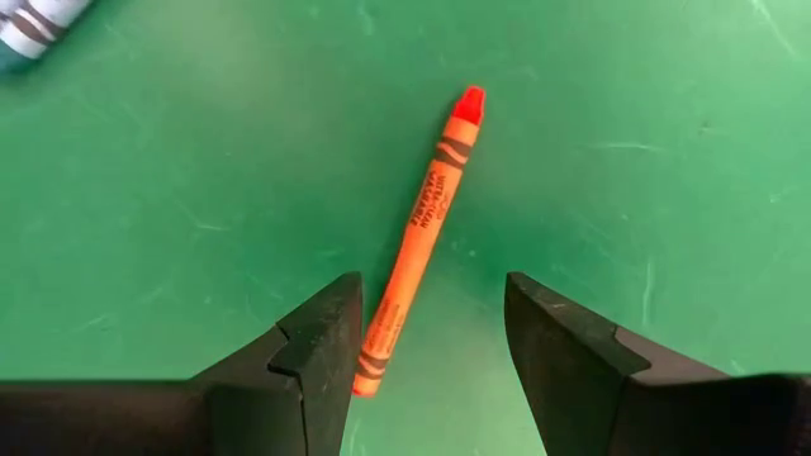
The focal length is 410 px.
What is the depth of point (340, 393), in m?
0.081
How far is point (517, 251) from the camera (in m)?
0.116
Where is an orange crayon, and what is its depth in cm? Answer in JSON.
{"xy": [425, 241], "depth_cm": 10.7}
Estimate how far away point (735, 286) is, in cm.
11.7
